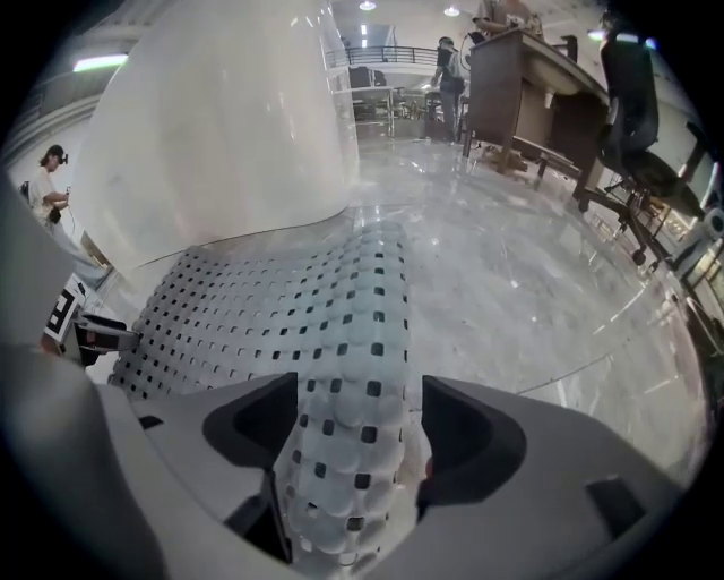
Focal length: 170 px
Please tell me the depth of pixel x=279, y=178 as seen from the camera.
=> 27.4 cm
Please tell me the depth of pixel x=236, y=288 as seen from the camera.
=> 24.2 cm
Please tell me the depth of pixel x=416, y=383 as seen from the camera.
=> 14.0 cm
